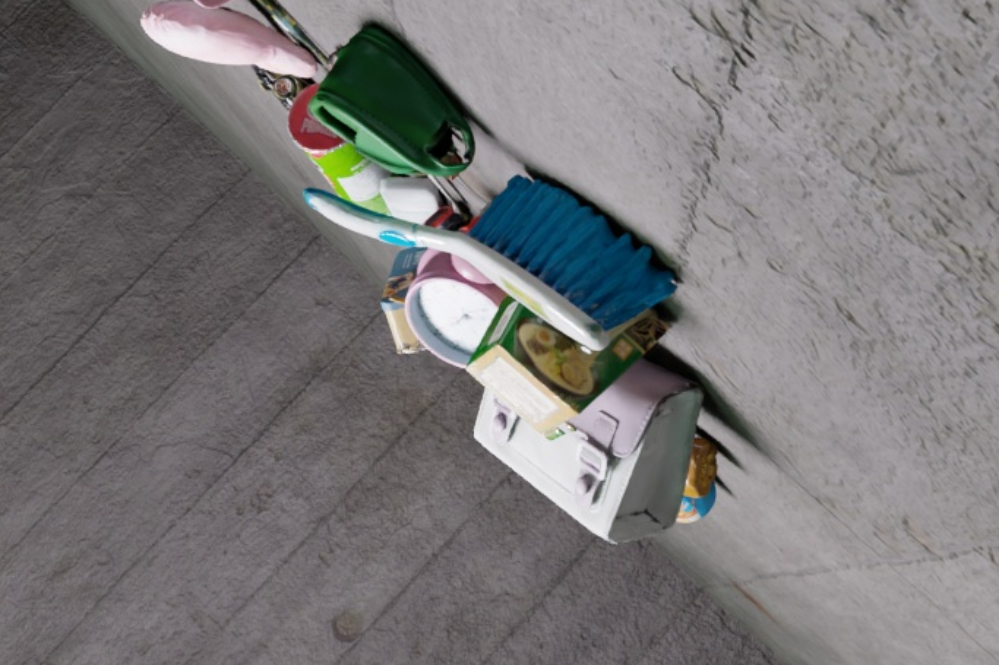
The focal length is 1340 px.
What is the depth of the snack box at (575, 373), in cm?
99.3
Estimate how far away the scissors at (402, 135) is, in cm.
119.0
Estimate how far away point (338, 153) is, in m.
1.324
